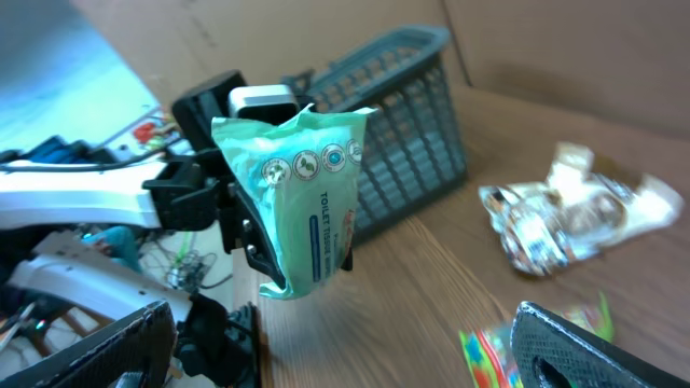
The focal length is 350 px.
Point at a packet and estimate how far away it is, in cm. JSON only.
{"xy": [293, 161], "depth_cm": 16.8}
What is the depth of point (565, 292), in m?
0.43
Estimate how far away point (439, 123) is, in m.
0.58
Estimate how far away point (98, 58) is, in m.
2.98
